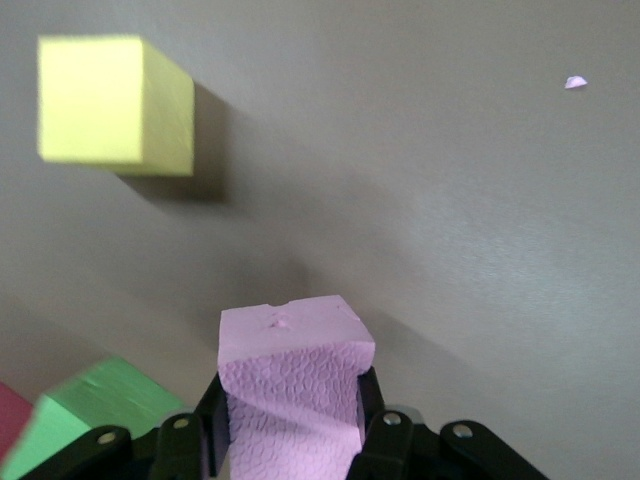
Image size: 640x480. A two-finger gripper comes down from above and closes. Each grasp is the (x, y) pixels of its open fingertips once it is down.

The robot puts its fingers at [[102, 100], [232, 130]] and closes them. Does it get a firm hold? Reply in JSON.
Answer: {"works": false, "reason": "finger_hits_object"}

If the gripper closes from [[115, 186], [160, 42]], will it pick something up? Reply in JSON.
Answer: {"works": true}

